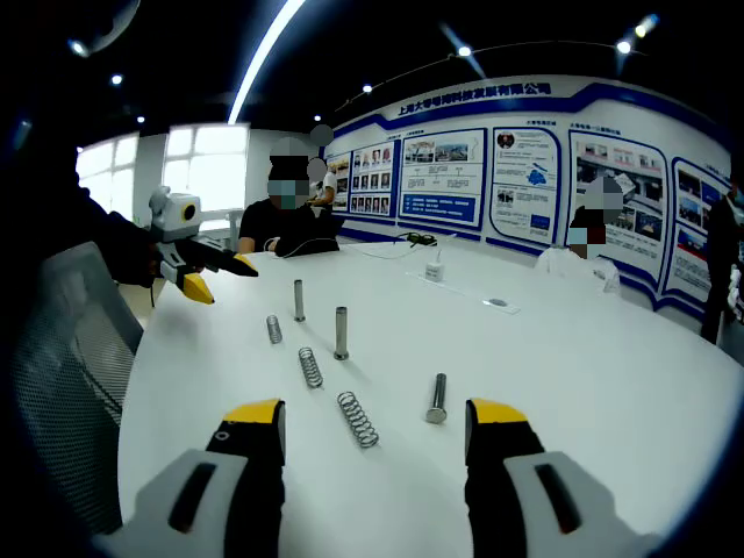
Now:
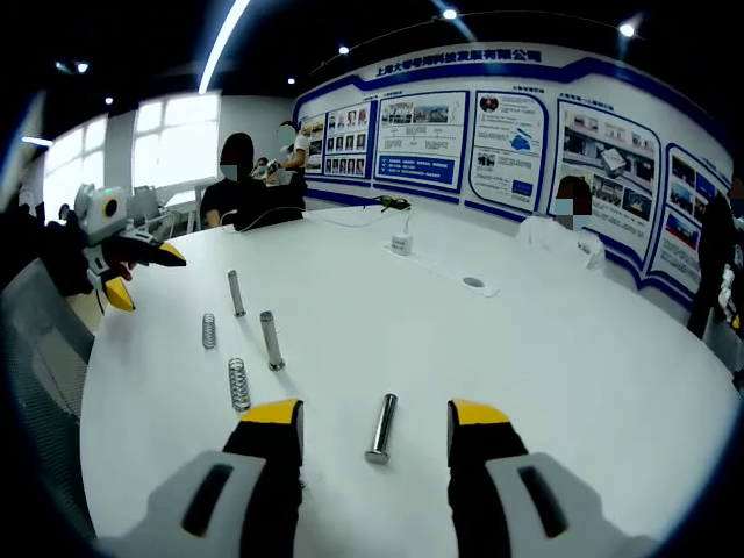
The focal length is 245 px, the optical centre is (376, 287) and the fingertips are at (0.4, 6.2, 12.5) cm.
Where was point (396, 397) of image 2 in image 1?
[445, 376]
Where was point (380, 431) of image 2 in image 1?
[437, 396]
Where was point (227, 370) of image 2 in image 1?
[297, 358]
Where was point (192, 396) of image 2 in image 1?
[263, 378]
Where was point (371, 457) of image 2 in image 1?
[431, 415]
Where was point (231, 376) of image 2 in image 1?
[302, 362]
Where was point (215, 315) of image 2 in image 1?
[278, 318]
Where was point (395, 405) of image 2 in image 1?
[445, 382]
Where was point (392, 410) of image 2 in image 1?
[443, 385]
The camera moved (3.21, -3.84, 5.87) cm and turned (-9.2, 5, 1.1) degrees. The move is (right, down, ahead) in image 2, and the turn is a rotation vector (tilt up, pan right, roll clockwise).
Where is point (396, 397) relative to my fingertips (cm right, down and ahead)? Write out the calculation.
Same point in image 1: (445, 376)
Lens distortion: small
With the camera's turn undone = (445, 376) rotated by (9.2, -5, -1.1) degrees = (421, 331)
Disparity in y = 331 - 397 = -66 px
Pixels from centre = 331 - 287 = 44 px
Depth = (focal length · move down - pixels from centre · move ahead) / disparity = (245 · (-3.84) - 44 · 5.87) / (-66) = (-940.8 - 258.28) / (-66) = -1199.08 / (-66) = 18.2 cm
Right of the camera ≈ 1.6 cm
Down from the camera ≈ 8.9 cm
From the fingertips = (right, down, depth) - fingertips = (1.6, 8.9, 18.2) - (0.4, 6.2, 12.5) = (1.2, 2.7, 5.7) cm
Would the fingertips close on that exact spot? no
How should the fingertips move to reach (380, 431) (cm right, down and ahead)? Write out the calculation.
Same point in image 1: (437, 396)
Lens distortion: too large to triangulate
Depth ≈ 14.7 cm
Right of the camera ≈ 0.3 cm
Down from the camera ≈ 9.9 cm
From the fingertips = (right, down, depth) - fingertips = (0.3, 9.9, 14.7) - (0.4, 6.2, 12.5) = (-0.1, 3.7, 2.2) cm
Would the fingertips close on that exact spot? no
